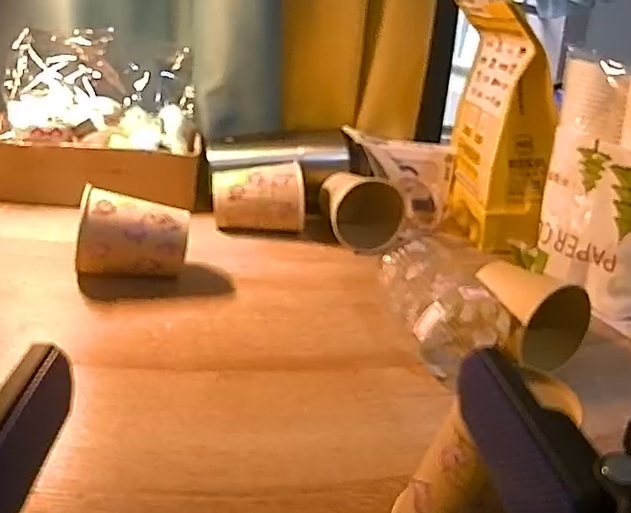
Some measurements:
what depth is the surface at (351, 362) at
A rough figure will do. The image puts the surface at (351, 362) at a depth of 37 cm.
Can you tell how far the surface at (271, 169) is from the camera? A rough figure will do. In this image, the depth of the surface at (271, 169) is roughly 54 cm.
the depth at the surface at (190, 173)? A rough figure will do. The distance from the camera to the surface at (190, 173) comes out to 55 cm.
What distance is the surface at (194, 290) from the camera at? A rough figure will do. The image puts the surface at (194, 290) at a depth of 43 cm.
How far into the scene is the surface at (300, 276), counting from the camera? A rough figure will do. The surface at (300, 276) appears at a camera distance of 48 cm.
